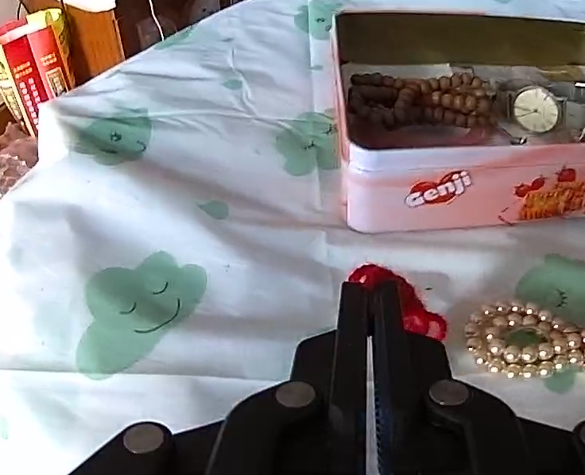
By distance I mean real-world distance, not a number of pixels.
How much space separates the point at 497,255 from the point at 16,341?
0.22 m

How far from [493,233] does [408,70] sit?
152 millimetres

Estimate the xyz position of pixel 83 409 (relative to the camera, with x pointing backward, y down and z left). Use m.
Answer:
(-0.162, 0.065, 0.078)

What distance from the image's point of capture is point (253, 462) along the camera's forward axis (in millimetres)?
67

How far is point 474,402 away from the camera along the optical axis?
0.08 metres

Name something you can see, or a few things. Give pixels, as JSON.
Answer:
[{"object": "pearl necklace", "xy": [556, 341]}]

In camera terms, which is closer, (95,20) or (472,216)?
(472,216)

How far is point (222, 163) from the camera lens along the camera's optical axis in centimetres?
25.5

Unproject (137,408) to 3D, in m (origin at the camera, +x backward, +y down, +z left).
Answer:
(-0.161, 0.061, 0.056)

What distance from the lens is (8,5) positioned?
1144 mm

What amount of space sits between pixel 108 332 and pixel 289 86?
0.20 metres

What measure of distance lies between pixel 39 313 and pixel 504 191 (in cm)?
21.3

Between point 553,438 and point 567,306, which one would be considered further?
point 567,306

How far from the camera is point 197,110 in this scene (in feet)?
0.93

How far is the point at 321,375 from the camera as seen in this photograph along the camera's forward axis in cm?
9.3

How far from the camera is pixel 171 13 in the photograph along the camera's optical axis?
3.848 ft

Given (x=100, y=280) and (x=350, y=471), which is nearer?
(x=350, y=471)

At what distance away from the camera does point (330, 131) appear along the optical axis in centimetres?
27.9
